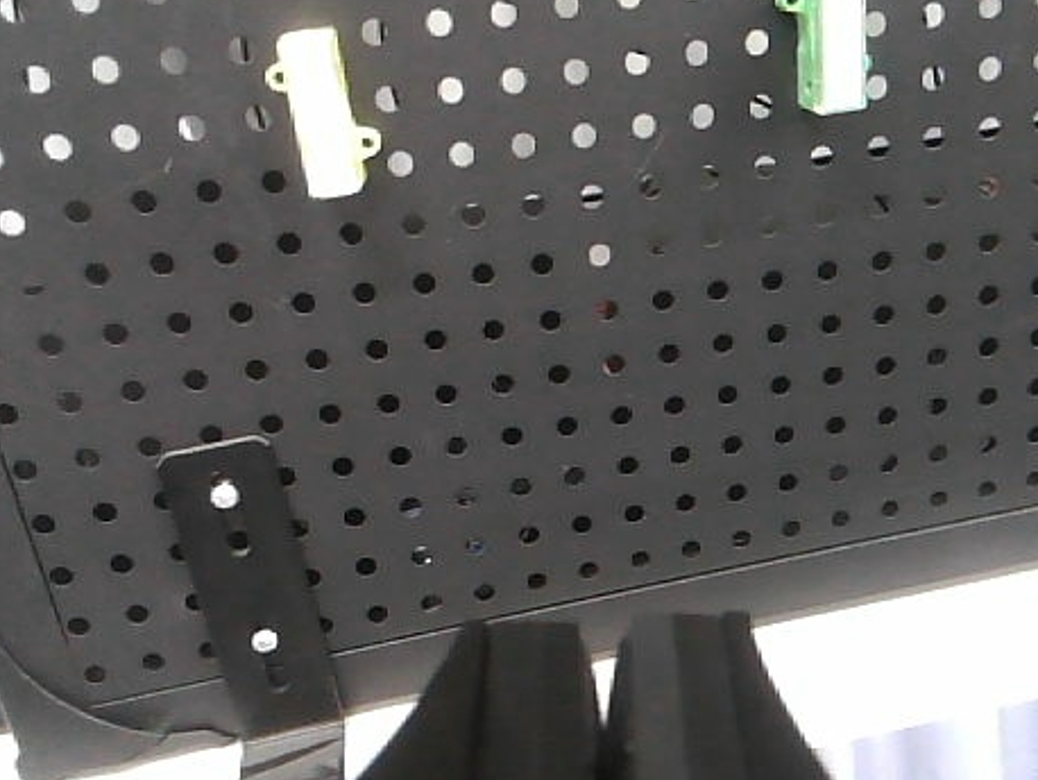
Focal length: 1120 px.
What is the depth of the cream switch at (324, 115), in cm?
25.4
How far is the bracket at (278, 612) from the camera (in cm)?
30.5
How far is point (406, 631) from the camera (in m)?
0.33
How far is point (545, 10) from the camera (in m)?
0.28
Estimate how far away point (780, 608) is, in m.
0.35
